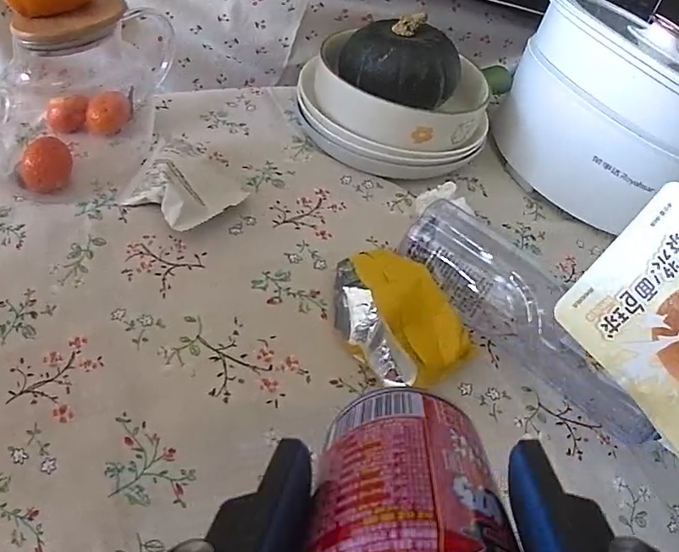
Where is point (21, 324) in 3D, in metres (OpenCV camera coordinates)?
(-0.191, 0.024, 0.268)

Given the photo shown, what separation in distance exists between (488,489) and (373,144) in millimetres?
327

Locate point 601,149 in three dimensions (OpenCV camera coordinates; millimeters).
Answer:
(215, -111, 387)

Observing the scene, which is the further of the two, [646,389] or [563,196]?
[563,196]

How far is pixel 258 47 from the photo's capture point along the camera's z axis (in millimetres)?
507

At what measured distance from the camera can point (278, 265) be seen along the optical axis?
343 mm

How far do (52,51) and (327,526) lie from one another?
0.329 m

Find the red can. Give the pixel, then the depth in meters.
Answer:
(413, 544), 0.077 meters

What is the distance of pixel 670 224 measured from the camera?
0.676 ft

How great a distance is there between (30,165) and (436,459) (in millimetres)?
353

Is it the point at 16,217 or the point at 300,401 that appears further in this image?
the point at 16,217

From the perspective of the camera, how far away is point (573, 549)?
6.9 cm

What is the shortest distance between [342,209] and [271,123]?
0.124 meters

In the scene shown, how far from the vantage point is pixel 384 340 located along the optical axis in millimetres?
288

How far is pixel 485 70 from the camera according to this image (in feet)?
1.524

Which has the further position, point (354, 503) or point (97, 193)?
point (97, 193)

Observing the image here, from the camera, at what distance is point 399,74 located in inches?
14.96

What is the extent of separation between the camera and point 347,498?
0.309 ft
